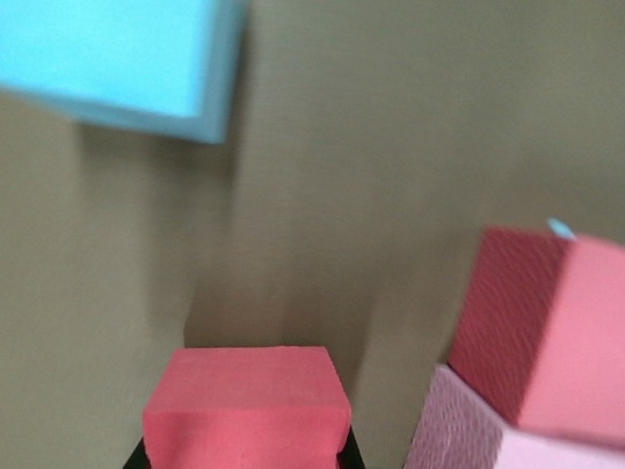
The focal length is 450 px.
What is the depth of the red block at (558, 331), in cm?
13.9
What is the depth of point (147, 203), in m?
0.180
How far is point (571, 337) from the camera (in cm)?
13.1
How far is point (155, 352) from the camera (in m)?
0.191
